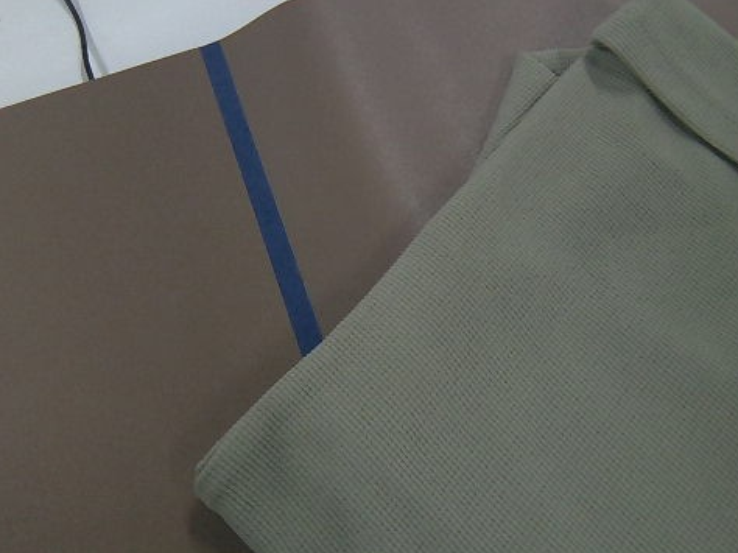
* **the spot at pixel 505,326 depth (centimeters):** 28
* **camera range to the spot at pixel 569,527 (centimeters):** 25
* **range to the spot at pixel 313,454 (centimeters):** 27
